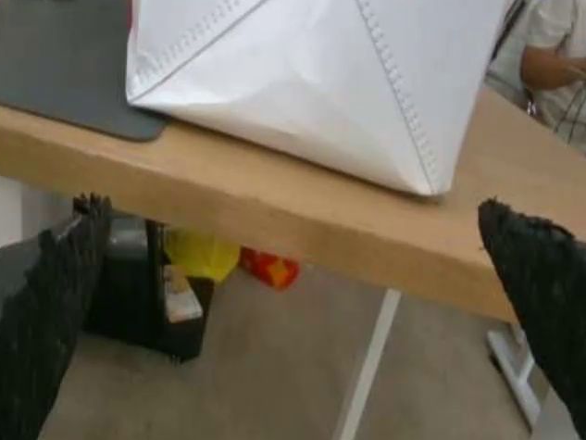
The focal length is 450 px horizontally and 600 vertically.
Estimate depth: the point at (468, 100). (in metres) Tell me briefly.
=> About 0.283 meters from the camera.
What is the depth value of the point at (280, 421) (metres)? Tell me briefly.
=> Approximately 1.237 meters.
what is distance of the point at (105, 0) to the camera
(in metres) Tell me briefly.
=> I'd estimate 0.490 meters.
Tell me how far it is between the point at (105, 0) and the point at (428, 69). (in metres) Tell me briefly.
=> The distance is about 0.384 meters.
